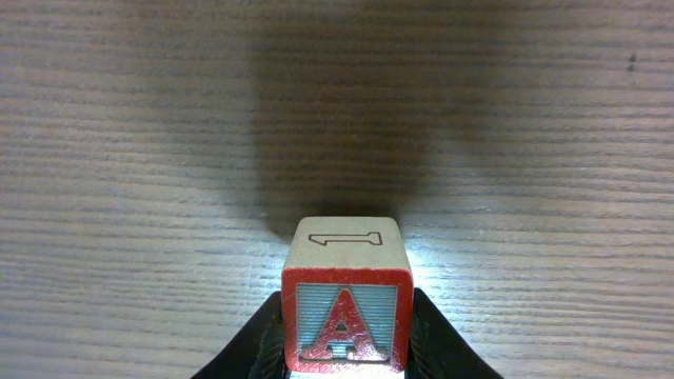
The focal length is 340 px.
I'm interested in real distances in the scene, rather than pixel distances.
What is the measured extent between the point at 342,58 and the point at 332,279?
0.061m

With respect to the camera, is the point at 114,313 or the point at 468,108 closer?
the point at 468,108

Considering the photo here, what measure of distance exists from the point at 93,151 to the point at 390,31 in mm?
98

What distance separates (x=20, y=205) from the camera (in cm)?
11.3

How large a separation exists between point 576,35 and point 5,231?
0.190 meters

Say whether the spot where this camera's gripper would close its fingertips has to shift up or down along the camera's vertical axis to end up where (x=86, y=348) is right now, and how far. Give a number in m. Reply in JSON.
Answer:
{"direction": "down", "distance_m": 0.027}

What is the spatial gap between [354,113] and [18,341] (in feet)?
0.502

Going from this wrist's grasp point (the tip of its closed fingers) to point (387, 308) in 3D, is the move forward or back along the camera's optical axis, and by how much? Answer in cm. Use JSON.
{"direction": "back", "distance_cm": 1.9}

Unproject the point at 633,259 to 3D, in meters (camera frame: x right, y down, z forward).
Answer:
(0.098, 0.023, 0.113)

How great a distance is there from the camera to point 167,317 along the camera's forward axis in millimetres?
125

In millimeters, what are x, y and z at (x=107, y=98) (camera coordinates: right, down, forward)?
(-70, -28, 102)

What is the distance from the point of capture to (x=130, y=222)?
0.114 metres

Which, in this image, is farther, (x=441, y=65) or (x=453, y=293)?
(x=453, y=293)

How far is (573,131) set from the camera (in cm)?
10.1

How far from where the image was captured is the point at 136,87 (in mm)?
101

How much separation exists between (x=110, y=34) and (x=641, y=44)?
0.149 metres

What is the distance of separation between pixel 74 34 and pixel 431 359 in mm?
125

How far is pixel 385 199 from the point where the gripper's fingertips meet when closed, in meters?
0.037

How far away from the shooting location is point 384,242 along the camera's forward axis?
8.7 cm

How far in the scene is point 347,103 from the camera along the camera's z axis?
101 millimetres

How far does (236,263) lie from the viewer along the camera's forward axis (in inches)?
4.62

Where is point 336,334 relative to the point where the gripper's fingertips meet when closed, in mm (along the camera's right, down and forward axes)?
(0, 0, -16)

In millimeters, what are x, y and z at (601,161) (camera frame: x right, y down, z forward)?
(80, -9, 103)

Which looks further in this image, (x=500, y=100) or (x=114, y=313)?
(x=114, y=313)

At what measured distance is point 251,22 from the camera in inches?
3.75
